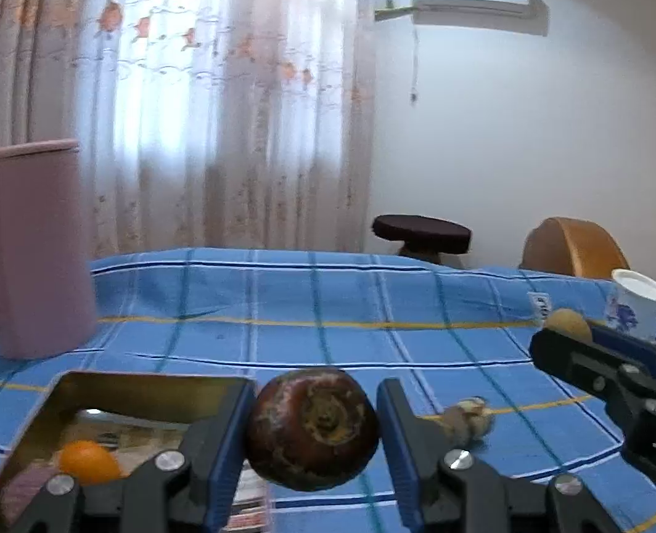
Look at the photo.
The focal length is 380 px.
Compare the depth of pixel x=349, y=233 and pixel x=253, y=119; which is closer to the camera?

pixel x=253, y=119

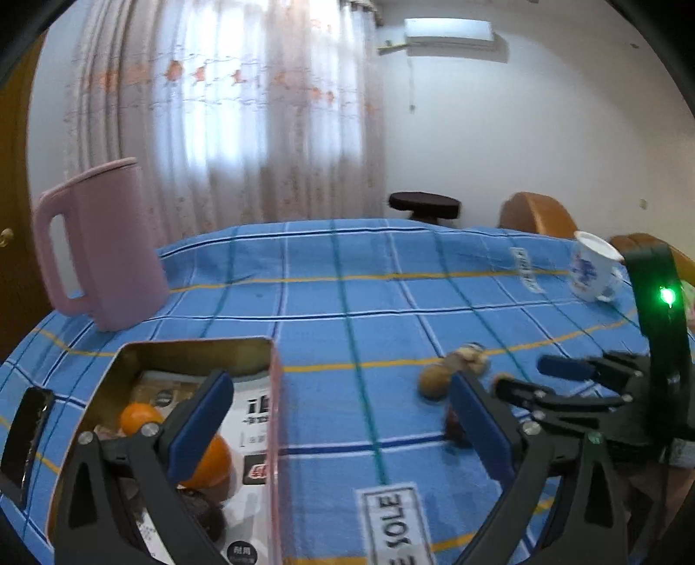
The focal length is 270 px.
Compare the depth of pixel x=547, y=281 and pixel x=416, y=346; which is closer to the camera?

pixel x=416, y=346

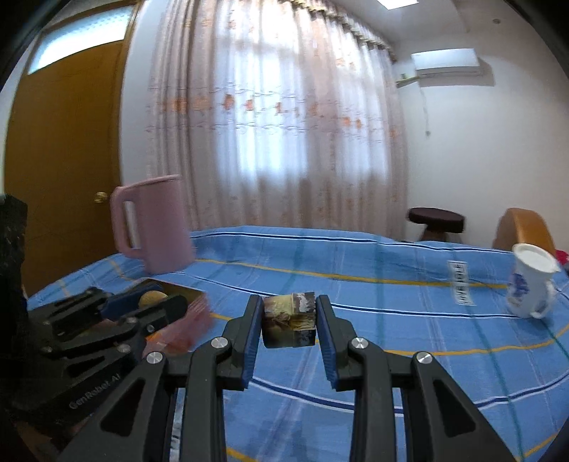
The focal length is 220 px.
Compare the depth of pixel x=235, y=123 and pixel x=232, y=331; which is closer to the camera?

pixel x=232, y=331

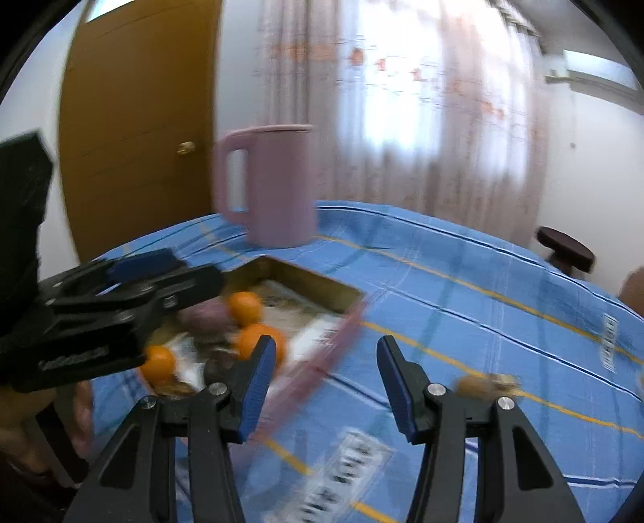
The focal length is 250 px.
Compare the depth of pixel x=360, y=443 and pixel x=379, y=148; which is closer to the camera?

pixel x=360, y=443

